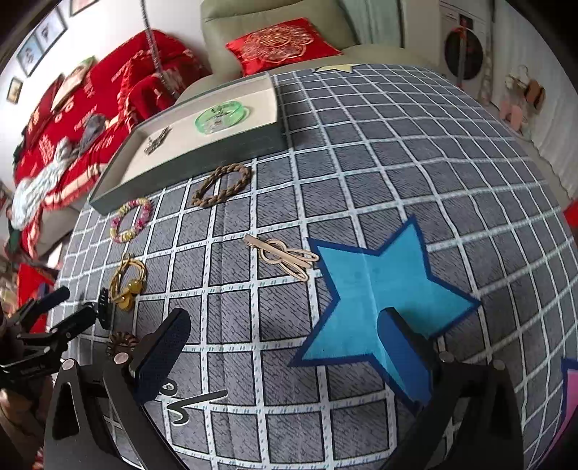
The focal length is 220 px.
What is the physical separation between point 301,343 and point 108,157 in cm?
122.1

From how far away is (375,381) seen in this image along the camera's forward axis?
10.6 cm

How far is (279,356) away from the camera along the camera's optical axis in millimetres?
127

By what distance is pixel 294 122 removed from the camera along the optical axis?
24.4 centimetres

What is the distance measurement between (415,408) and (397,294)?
7.8cm

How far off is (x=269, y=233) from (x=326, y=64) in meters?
0.743

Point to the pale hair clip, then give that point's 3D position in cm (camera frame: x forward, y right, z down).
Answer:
(282,255), at (15.8, 0.0, 0.6)

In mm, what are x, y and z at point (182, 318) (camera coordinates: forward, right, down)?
(97, -49, 35)

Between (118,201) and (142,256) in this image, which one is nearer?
(142,256)

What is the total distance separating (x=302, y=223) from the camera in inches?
6.63

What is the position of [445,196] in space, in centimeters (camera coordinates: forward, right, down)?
(15.2, 14.1, -4.4)

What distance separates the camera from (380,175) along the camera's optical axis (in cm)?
17.6

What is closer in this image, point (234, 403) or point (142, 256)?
point (234, 403)

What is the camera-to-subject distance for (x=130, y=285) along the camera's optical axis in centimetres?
16.8

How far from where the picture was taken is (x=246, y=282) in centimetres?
15.6

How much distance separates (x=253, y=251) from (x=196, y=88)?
2.707 feet

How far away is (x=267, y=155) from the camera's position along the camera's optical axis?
0.221m

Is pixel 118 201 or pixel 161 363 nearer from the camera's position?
pixel 161 363
